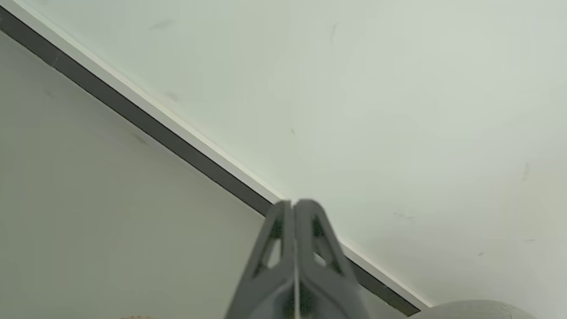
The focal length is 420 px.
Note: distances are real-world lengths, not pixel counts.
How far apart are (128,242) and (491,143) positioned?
2.043 feet

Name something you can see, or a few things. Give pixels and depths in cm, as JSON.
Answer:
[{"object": "skirting strip", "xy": [98, 86], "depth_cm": 73.5}]

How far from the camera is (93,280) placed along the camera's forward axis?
0.549m

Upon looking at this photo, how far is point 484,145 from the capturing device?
0.719 meters

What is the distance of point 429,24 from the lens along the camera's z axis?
0.616 m

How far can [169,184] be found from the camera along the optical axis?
0.750 metres

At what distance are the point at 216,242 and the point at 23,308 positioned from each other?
0.331 m

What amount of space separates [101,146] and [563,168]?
805 millimetres

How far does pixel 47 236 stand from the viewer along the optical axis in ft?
1.783

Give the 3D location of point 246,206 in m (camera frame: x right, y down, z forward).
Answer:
(-0.078, 0.098, 0.858)

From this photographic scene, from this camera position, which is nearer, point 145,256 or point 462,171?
point 145,256

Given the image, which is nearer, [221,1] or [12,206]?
[12,206]

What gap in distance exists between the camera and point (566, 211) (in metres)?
0.775

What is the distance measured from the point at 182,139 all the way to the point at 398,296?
621mm

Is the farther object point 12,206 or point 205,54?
point 205,54

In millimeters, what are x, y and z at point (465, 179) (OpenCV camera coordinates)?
(337, 37, 763)

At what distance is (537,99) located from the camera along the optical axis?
25.94 inches

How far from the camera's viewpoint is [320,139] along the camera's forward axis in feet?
2.463
